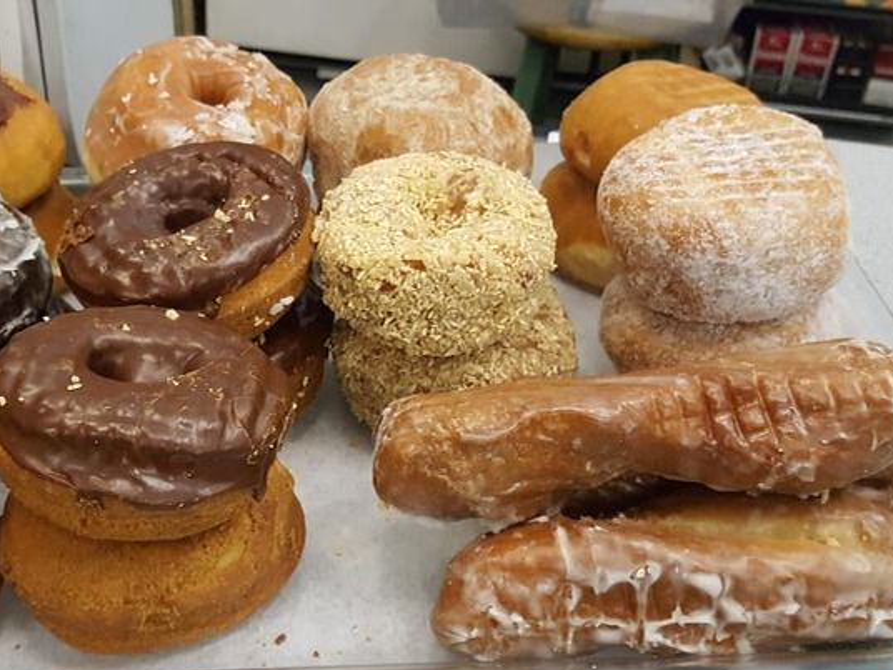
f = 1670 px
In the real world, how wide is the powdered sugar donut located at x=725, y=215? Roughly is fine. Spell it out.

Eight centimetres.

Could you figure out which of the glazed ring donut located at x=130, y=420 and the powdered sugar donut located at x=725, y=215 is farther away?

The powdered sugar donut.

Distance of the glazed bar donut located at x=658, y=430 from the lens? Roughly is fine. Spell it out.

Forty-eight centimetres.

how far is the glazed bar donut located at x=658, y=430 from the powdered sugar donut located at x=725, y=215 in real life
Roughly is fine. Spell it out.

Nine centimetres.

